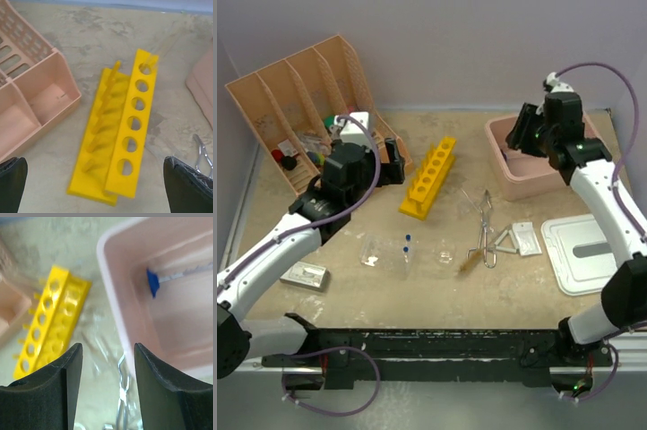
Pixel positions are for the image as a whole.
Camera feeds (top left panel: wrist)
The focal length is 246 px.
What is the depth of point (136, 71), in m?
0.37
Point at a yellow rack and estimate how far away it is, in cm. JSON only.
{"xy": [118, 136], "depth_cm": 32.4}
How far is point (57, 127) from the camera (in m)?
0.40
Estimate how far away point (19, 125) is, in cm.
36.2
